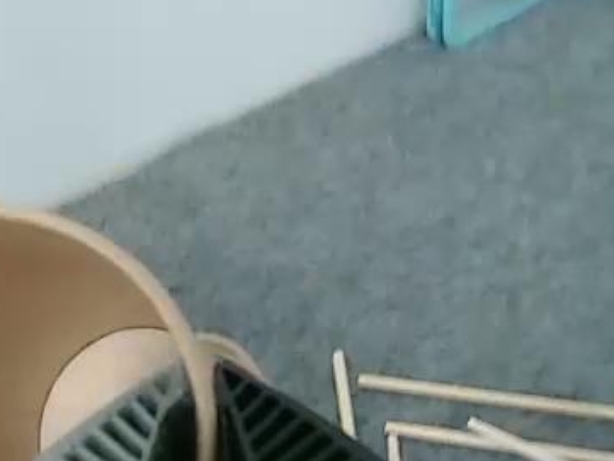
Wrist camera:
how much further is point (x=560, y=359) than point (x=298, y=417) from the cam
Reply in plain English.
Taking point (x=298, y=417) as the reference, point (x=560, y=359) is farther away by 31.9 cm.
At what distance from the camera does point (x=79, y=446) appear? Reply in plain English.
The distance from the camera to point (x=79, y=446) is 10.0 cm.
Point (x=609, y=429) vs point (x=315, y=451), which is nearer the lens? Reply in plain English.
Comparing how far point (x=609, y=429) and point (x=315, y=451) are from the camera, the nearer is point (x=315, y=451).
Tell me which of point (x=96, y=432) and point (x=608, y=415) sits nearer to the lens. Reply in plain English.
Between point (x=96, y=432) and point (x=608, y=415), the one that comes first in depth is point (x=96, y=432).
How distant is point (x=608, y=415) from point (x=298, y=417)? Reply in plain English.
Taking depth into account, point (x=298, y=417) and point (x=608, y=415) are 33.6 cm apart.
